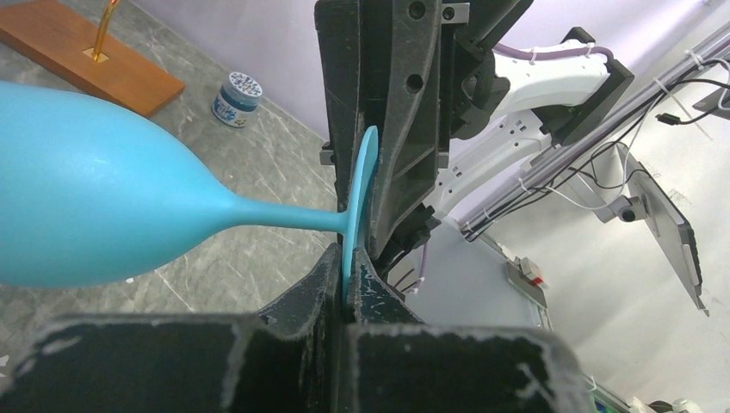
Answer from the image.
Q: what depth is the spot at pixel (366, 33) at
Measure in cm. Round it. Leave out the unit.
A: 18
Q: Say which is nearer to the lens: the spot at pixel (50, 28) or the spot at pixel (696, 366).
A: spot at pixel (50, 28)
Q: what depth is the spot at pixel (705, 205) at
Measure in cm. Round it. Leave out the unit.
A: 100
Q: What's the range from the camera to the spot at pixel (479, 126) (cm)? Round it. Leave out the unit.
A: 33
